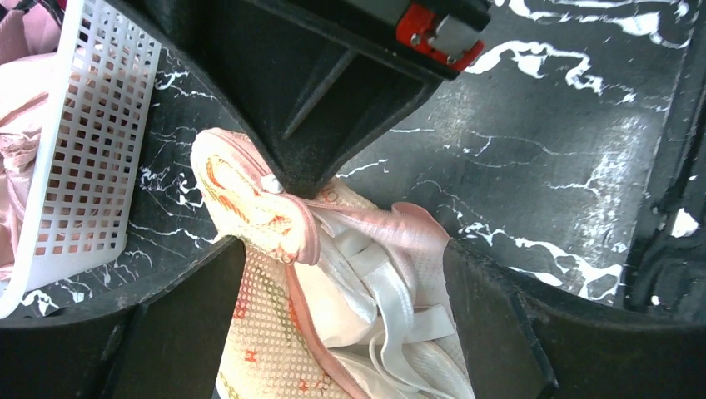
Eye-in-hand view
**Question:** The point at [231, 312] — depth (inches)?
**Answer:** 5.3 inches from the camera.

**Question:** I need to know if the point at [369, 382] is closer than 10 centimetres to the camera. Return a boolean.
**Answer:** False

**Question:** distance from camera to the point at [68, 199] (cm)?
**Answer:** Somewhere near 28.4 centimetres.

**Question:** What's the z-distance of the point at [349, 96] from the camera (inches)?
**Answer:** It's roughly 4.1 inches from the lens.

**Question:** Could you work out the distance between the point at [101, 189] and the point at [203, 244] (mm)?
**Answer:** I get 100 millimetres.

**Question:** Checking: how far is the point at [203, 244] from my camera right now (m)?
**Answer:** Roughly 0.322 metres.

